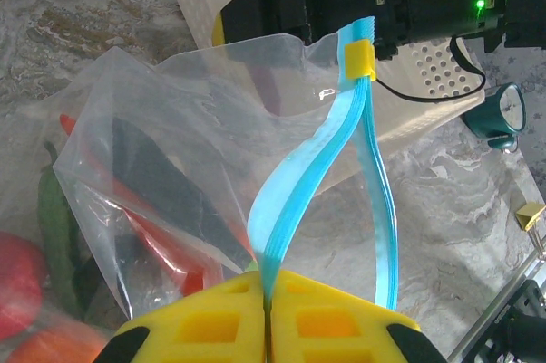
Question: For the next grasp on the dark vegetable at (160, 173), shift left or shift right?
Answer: Pretty sure it's left.

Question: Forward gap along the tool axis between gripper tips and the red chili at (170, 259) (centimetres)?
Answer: 15.8 centimetres forward.

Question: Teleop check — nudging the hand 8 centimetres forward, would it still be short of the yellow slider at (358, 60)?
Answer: no

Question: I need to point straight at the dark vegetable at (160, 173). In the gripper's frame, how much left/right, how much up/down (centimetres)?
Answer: Go 8.9 centimetres to the left and 7.5 centimetres down.

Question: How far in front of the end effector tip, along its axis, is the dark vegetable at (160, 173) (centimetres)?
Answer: 20.0 centimetres from the fingertips.

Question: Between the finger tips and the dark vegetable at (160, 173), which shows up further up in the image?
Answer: The dark vegetable at (160, 173) is further up in the image.

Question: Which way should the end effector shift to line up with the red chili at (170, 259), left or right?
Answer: Pretty sure it's left.

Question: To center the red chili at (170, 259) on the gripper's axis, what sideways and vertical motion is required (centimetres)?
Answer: The alignment correction needed for the red chili at (170, 259) in the end effector's frame is 7.8 centimetres to the left and 13.2 centimetres down.

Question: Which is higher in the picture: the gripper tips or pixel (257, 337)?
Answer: The gripper tips are higher in the picture.

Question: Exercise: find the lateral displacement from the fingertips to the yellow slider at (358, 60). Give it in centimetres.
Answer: Roughly 3.1 centimetres to the right.

